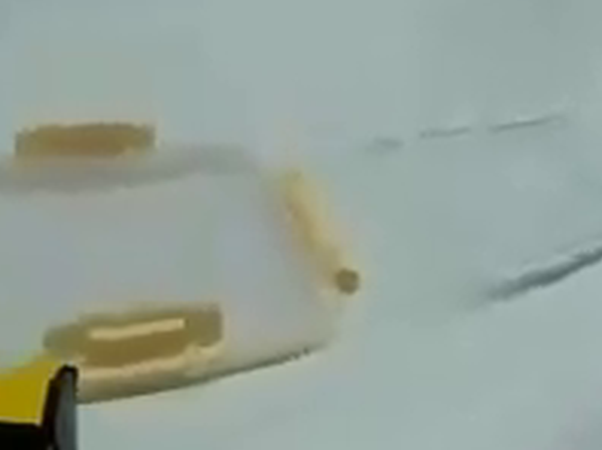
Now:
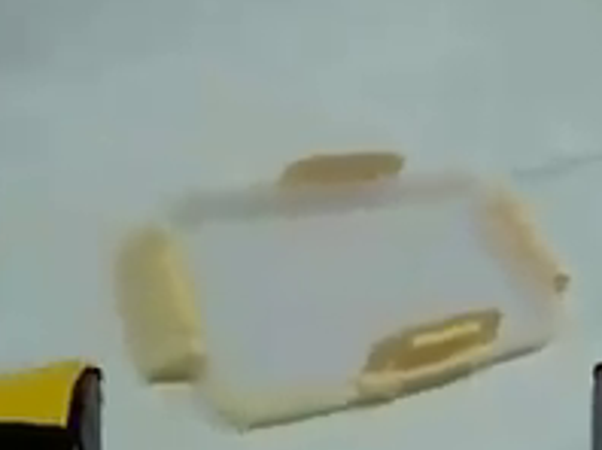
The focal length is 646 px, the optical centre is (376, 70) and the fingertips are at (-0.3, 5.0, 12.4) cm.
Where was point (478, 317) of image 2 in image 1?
[182, 314]
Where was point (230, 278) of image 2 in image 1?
out of view
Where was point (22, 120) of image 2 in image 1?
out of view
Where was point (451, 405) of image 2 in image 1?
[187, 411]
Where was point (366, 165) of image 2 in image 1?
[106, 137]
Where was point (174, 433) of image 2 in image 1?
out of view
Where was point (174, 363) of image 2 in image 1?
out of view
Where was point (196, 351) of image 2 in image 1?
out of view
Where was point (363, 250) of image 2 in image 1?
[105, 231]
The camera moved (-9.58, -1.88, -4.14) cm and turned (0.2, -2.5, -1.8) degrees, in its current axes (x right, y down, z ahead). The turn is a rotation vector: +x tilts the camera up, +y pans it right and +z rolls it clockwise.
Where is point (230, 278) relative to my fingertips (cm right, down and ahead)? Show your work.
Match in image 1: out of view, so can't triangulate
Depth ≈ 25.2 cm
Right of the camera ≈ -6.0 cm
Down from the camera ≈ 8.6 cm
From the fingertips = (right, down, depth) - fingertips = (-6.0, 8.6, 25.2) - (-0.3, 5.0, 12.4) = (-5.7, 3.6, 12.8) cm
Between the fingers? no
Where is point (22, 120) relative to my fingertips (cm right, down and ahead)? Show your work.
Match in image 1: out of view, so can't triangulate
Depth ≈ 28.0 cm
Right of the camera ≈ -17.2 cm
Down from the camera ≈ 2.4 cm
From the fingertips = (right, down, depth) - fingertips = (-17.2, 2.4, 28.0) - (-0.3, 5.0, 12.4) = (-16.9, -2.6, 15.6) cm
Between the fingers? no
